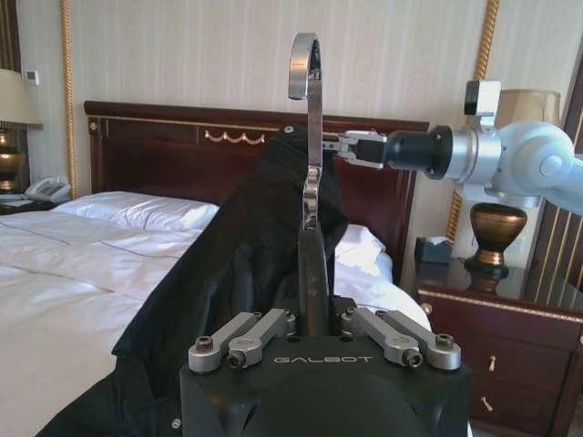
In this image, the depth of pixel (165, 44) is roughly 2.01 m.
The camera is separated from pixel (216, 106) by 2.00 m.
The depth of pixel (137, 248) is 1.20 m.
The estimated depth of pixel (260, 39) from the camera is 1.87 m.
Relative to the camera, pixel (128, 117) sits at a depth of 2.08 m.
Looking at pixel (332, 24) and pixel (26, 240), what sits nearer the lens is pixel (26, 240).
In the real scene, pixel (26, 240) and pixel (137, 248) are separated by 0.39 m, point to point.
